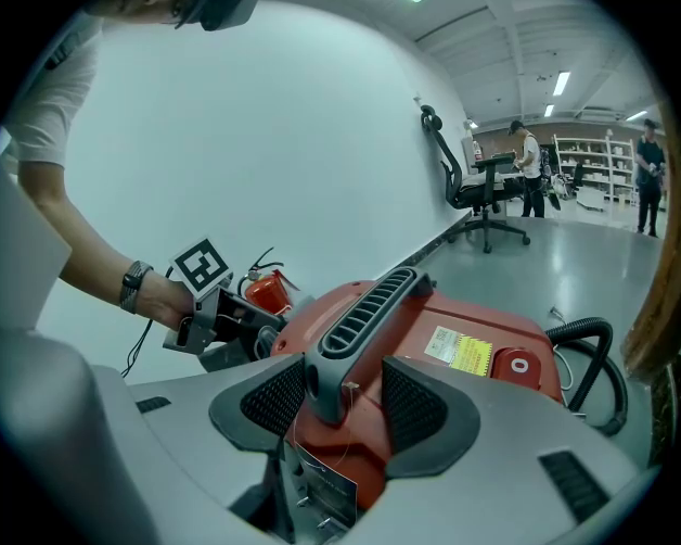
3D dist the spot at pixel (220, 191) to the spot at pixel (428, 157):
144.8 cm
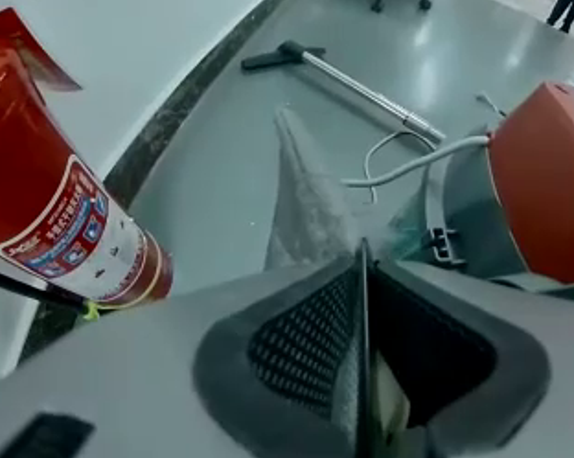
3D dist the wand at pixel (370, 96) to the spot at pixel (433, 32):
81.4 cm
